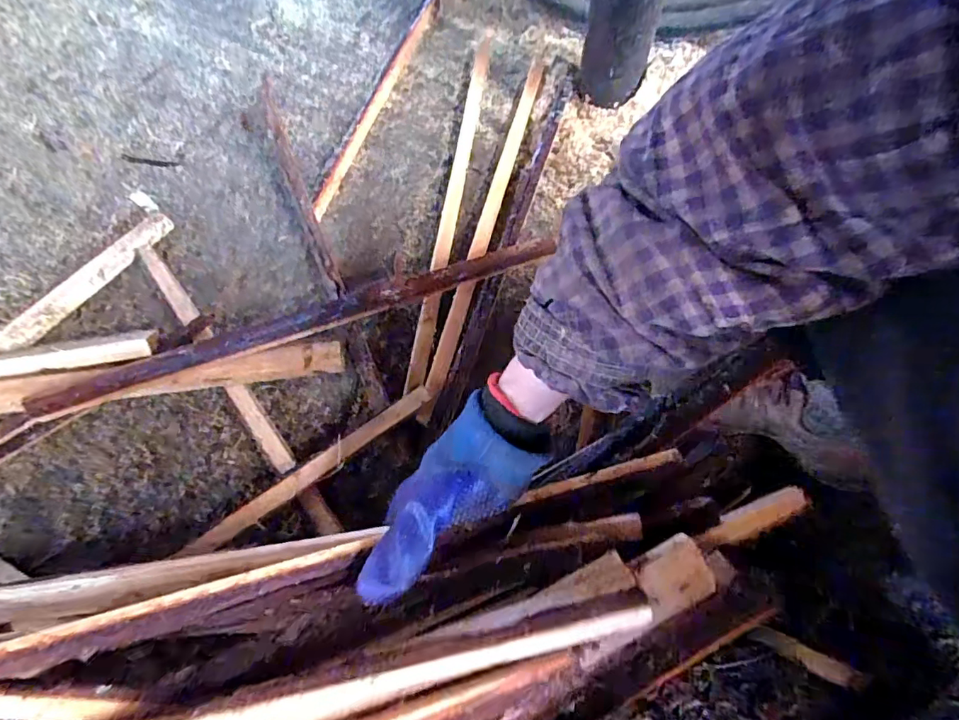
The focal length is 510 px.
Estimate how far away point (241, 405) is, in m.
0.50
